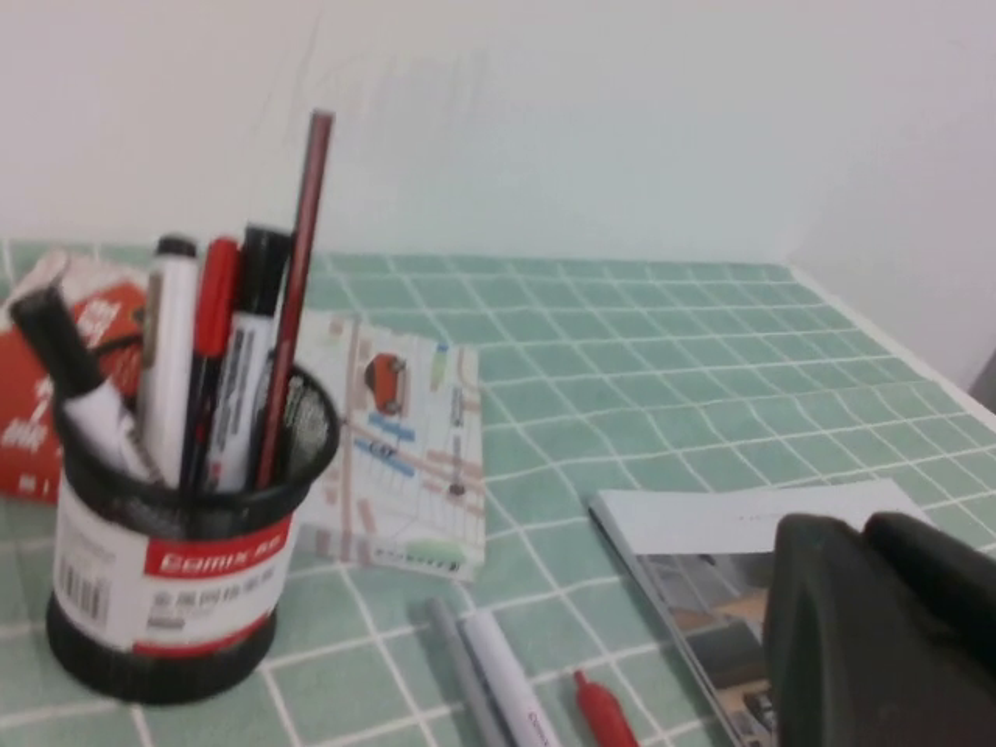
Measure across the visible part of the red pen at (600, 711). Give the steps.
Actual size ~ 1.5 cm
Edge pixels: (585, 719), (619, 703)
Apparent size = sqrt((619 - 585)**2 + (719 - 703)**2) = 38 px
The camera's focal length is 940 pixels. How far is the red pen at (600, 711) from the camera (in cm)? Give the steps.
Distance from the camera = focal length * actual size / apparent size = 940 * 1.5 / 38 = 37.1 cm
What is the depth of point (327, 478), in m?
0.448
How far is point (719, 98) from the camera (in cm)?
74.8
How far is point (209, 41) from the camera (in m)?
0.539
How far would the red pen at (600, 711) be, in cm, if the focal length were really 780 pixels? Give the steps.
Distance from the camera = focal length * actual size / apparent size = 780 * 1.5 / 38 = 30.8 cm
